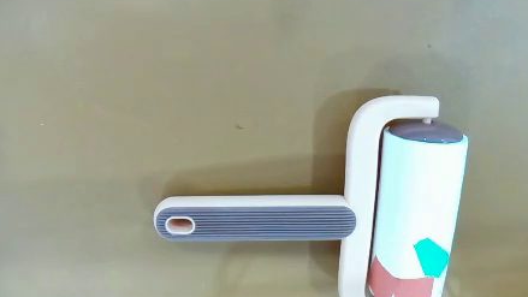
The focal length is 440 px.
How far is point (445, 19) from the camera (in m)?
0.229
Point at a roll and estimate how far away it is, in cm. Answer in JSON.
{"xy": [422, 164], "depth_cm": 21.9}
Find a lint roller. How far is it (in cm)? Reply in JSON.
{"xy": [396, 232], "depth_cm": 23.5}
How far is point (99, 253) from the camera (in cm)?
25.8
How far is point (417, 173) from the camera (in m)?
0.222
